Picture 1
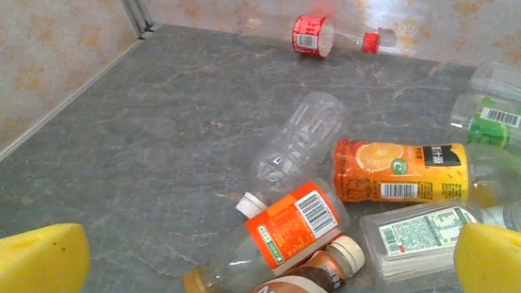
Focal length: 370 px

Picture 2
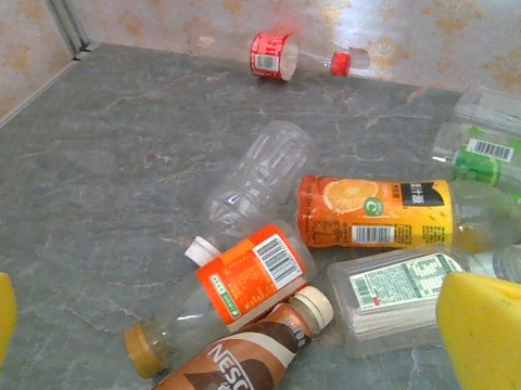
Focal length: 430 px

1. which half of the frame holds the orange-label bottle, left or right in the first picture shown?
right
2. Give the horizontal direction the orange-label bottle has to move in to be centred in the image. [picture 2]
left
